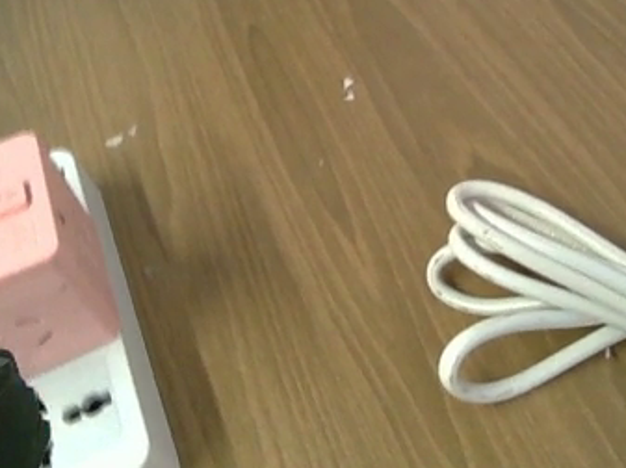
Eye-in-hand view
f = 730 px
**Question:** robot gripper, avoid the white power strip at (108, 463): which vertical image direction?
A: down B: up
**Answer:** B

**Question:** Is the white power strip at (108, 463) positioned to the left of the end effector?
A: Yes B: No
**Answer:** A

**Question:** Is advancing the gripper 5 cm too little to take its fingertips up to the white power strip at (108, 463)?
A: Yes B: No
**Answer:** A

